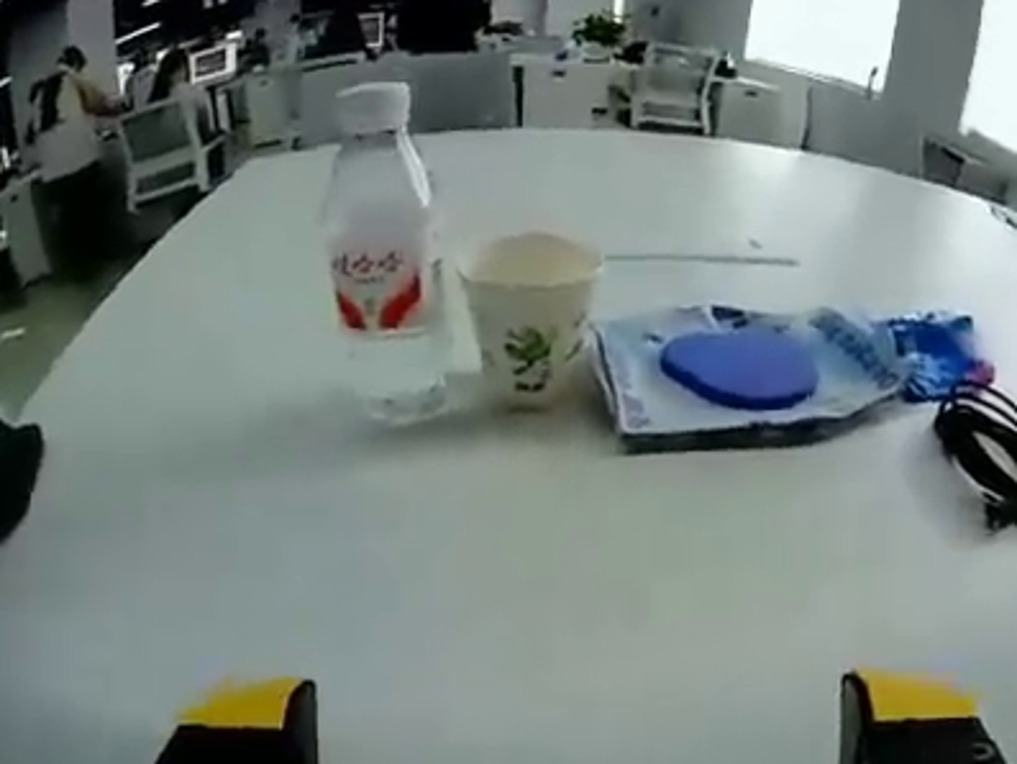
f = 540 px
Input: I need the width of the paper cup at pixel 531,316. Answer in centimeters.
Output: about 5.8 centimeters
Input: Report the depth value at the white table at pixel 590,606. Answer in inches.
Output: about 8.5 inches
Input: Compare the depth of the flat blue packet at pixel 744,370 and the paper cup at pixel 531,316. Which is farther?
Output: the flat blue packet
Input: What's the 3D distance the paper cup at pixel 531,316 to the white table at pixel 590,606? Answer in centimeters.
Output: about 13.6 centimeters
